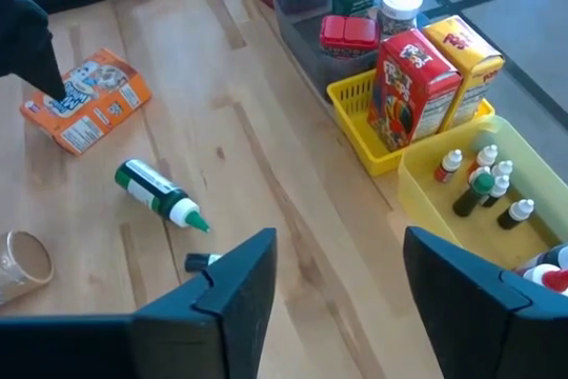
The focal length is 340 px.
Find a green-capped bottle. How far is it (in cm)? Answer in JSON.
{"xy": [155, 191], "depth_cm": 34.5}
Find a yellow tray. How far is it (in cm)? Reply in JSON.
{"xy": [564, 219], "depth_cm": 32.2}
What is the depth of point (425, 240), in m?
0.09
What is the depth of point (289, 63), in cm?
48.0
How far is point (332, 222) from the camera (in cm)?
36.6
